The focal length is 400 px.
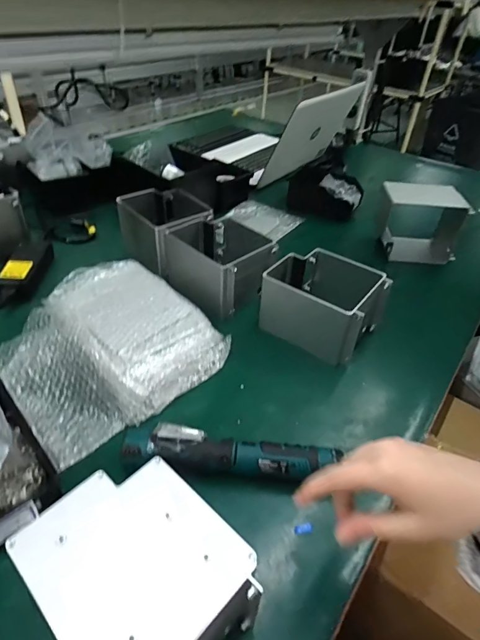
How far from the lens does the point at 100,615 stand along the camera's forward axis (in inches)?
10.74

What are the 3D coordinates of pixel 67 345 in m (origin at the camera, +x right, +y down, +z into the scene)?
(-0.227, 0.034, 0.526)

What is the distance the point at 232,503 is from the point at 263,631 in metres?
0.11

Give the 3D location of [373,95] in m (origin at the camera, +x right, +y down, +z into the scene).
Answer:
(0.435, -0.733, 1.310)

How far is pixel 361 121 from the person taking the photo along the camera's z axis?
4.352 feet

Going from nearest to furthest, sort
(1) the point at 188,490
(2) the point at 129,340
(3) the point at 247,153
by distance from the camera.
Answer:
(1) the point at 188,490 → (2) the point at 129,340 → (3) the point at 247,153

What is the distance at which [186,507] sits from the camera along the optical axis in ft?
1.08

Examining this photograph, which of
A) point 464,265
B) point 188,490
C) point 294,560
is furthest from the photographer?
point 464,265

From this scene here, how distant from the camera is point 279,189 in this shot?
1012 mm

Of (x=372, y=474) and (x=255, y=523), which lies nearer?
(x=372, y=474)

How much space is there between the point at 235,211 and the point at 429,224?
1.534 ft

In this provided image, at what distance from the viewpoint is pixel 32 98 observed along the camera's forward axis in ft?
3.63

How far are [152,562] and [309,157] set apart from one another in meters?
1.14

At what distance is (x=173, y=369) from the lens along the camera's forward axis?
0.52 meters

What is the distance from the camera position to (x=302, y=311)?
593 millimetres

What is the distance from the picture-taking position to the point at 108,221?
91.2 cm

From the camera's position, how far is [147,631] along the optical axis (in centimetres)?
26.7

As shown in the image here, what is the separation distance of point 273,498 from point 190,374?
0.629ft

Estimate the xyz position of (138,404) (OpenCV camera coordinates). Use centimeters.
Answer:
(-12.6, 10.5, 49.6)

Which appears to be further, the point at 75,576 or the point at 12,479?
the point at 12,479

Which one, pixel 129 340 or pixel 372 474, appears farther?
pixel 129 340

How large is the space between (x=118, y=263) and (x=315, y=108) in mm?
600

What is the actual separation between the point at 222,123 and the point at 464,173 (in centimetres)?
89.1
